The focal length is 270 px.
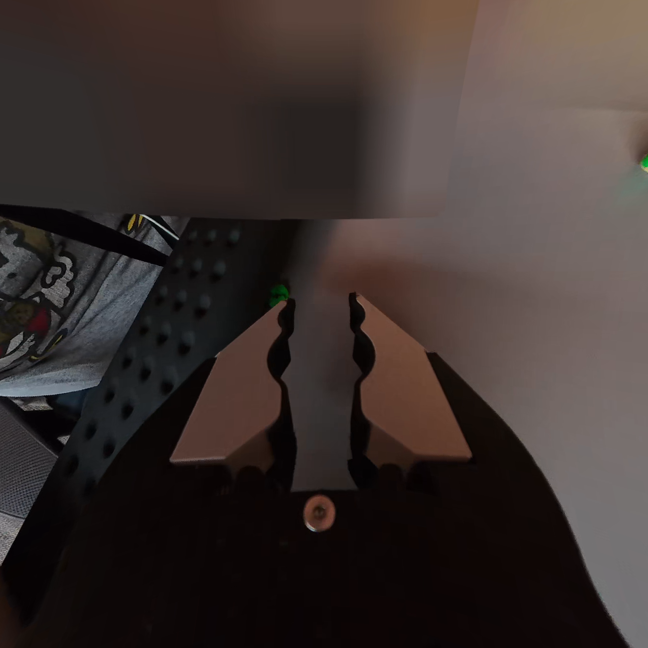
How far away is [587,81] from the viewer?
18.3cm

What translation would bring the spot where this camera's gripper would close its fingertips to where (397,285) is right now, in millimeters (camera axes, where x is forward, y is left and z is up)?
(15, -47, 11)

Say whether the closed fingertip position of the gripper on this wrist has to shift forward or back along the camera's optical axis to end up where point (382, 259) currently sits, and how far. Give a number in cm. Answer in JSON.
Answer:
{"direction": "forward", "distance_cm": 2.2}

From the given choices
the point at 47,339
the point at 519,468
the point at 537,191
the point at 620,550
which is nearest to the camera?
the point at 519,468

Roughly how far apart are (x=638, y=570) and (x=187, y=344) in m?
0.232

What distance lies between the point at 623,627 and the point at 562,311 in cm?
13.2

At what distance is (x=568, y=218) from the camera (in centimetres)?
15.9

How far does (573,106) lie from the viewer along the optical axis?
179 mm

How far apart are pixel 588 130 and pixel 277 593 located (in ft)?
0.896

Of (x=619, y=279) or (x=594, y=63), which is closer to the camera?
(x=619, y=279)

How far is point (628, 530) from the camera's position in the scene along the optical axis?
11.5 centimetres

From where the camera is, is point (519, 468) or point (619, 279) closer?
point (519, 468)

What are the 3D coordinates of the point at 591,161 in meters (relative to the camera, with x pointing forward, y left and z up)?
(0.166, -0.164, 0.099)

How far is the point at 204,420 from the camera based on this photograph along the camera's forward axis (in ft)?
0.236

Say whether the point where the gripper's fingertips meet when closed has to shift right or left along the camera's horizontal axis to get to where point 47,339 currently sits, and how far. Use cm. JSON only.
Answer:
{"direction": "left", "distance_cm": 23.4}

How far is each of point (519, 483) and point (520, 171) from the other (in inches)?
7.64

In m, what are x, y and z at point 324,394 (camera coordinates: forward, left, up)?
(0.158, 0.000, -0.041)

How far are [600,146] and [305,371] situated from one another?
0.749ft

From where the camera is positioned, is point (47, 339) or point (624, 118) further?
point (47, 339)

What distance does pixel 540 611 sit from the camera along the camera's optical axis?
0.040m

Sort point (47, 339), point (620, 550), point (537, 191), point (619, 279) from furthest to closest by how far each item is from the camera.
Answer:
point (47, 339), point (537, 191), point (619, 279), point (620, 550)

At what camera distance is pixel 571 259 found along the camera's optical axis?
0.499 feet

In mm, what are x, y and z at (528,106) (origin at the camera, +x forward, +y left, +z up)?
(187, -140, 149)

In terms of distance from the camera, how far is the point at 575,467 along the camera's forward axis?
125 millimetres

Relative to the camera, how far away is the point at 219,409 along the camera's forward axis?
7.5cm

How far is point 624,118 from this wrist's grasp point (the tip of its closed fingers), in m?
0.222

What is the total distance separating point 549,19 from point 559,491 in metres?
0.323
